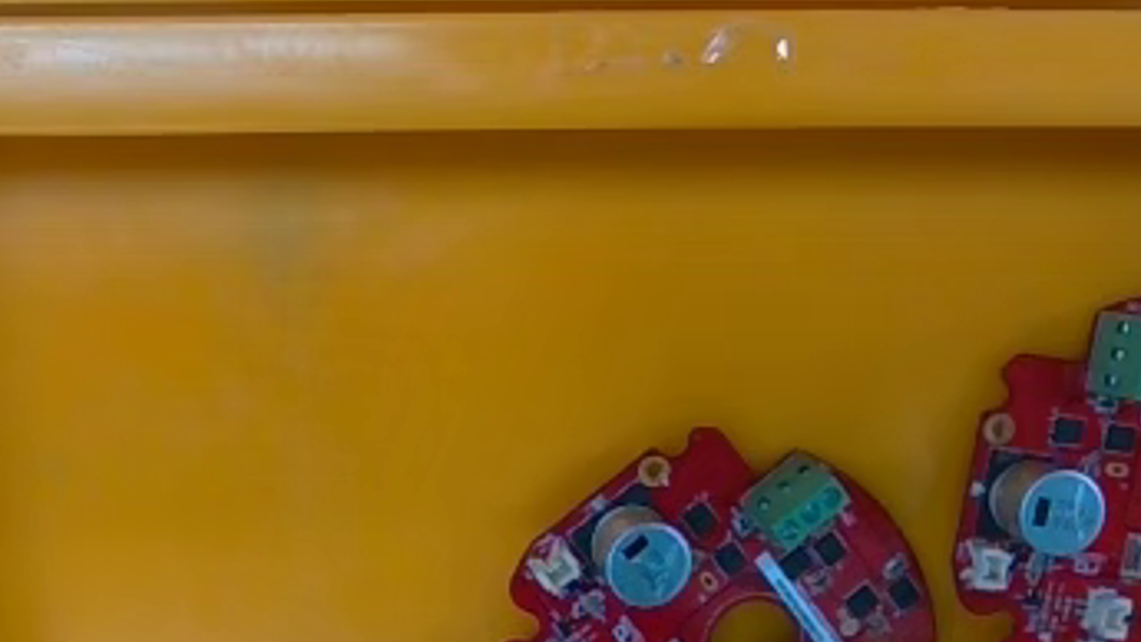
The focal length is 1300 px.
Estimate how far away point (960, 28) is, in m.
0.172
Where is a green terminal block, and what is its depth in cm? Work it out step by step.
Position in the image: (795, 504)
Endpoints: (762, 534), (825, 471)
Apparent size = √((825 − 762)² + (534 − 471)²) = 89 px
Actual size ≈ 1.7 cm
Distance from the camera = focal length × actual size ÷ apparent size = 1300 × 1.7 ÷ 89 = 24.8 cm
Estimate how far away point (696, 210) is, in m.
0.243
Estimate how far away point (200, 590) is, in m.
0.267
